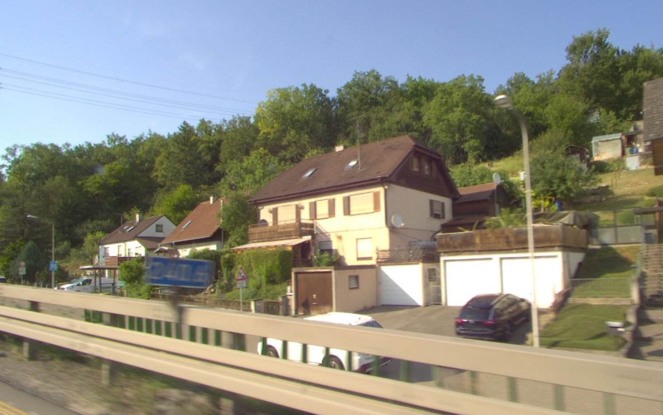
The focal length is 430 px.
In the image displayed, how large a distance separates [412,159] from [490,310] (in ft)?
50.2

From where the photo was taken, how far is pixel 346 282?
22.5 meters

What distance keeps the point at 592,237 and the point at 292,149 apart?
6155cm

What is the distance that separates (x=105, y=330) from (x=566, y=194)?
98.4ft

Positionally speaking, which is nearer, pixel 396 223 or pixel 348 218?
pixel 396 223

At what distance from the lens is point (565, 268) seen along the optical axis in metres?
18.7

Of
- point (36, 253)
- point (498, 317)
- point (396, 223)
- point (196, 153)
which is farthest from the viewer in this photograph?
point (196, 153)

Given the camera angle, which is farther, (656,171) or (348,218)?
(656,171)

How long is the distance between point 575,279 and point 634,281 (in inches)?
149

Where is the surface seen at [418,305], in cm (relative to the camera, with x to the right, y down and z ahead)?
(470, 507, 2290)

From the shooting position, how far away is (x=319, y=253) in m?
26.5

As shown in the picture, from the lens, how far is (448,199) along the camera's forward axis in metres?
32.6

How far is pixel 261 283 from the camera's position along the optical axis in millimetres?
26622

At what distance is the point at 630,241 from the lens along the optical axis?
863 inches

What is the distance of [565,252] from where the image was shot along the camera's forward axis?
18.9 metres

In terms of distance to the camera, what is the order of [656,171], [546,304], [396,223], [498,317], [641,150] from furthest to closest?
[641,150] → [656,171] → [396,223] → [546,304] → [498,317]

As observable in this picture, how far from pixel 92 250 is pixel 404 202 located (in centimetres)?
5851

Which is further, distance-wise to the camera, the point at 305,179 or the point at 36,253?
the point at 36,253

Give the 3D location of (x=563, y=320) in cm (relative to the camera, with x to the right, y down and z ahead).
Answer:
(868, 407, 1540)

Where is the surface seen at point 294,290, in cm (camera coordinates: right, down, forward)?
(-198, 436, 2371)

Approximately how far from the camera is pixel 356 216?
27733 mm

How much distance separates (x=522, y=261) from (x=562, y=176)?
1435 centimetres

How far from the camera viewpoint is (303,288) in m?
23.5
